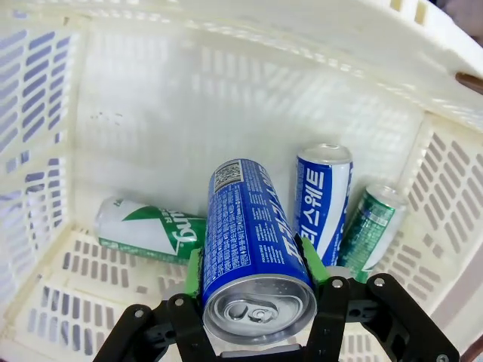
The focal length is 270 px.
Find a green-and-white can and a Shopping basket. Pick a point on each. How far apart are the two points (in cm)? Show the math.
Green-and-white can: pixel (147, 231), depth ~ 24.3 cm
Shopping basket: pixel (150, 97), depth ~ 23.5 cm
Offset in the image plane ~ 12.4 cm
Depth offset = 24.3 - 23.5 = 0.8 cm
Distance = sqrt(offset in the image plane**2 + depth offset**2) = sqrt(12.4**2 + 0.8**2) = 12.4 cm
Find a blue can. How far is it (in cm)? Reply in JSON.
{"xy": [253, 241], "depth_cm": 12.3}
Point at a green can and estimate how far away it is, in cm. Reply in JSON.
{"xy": [370, 226], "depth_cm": 25.5}
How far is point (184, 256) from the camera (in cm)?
24.9
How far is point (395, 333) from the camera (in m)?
0.080
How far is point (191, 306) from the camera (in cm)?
9.9
